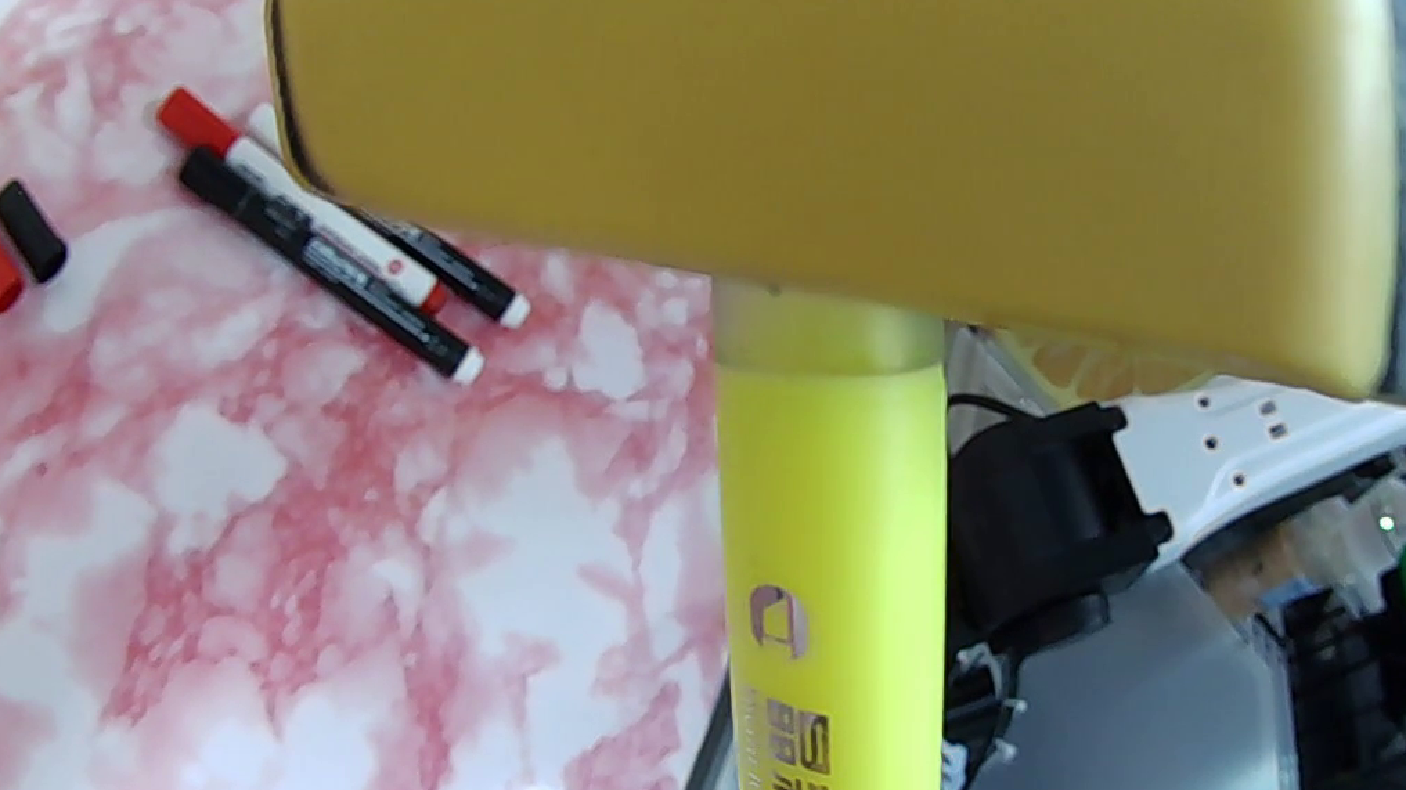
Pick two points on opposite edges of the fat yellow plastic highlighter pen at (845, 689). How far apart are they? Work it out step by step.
Physical size ≈ 1.3 cm
Edges: (734, 692), (942, 688)
Size in pixels = √((942 - 734)² + (692 - 688)²) = 208 px
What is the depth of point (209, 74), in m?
0.30
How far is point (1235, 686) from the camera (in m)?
0.73
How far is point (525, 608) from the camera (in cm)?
31.0
